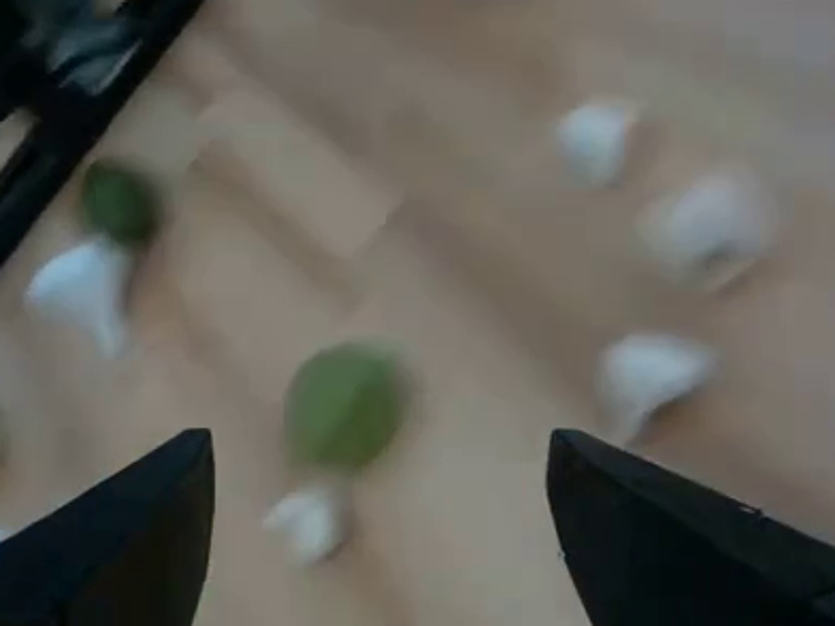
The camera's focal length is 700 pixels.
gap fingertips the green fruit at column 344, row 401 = 195 millimeters
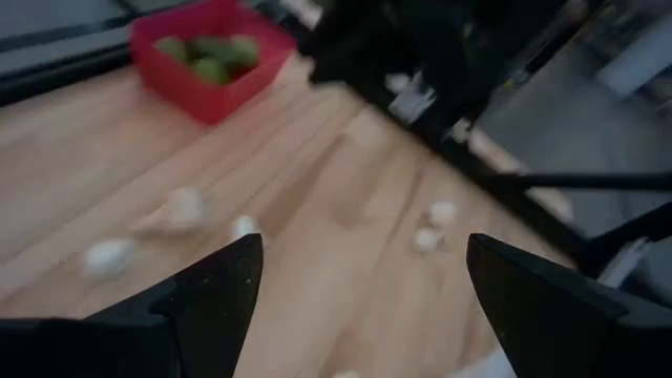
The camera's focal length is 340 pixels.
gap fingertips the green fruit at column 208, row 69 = 374 millimeters
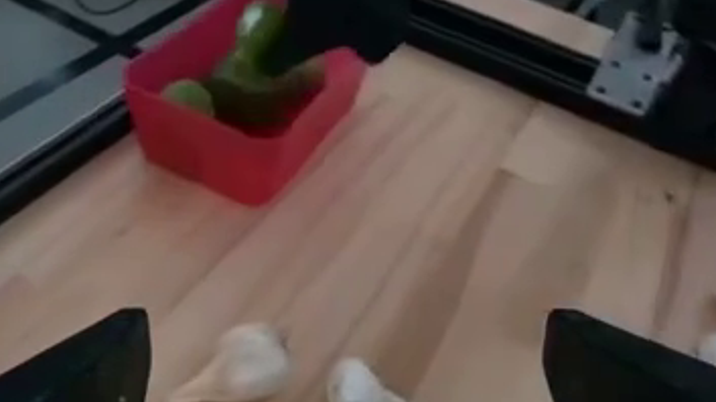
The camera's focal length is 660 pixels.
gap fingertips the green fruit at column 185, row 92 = 369 millimeters
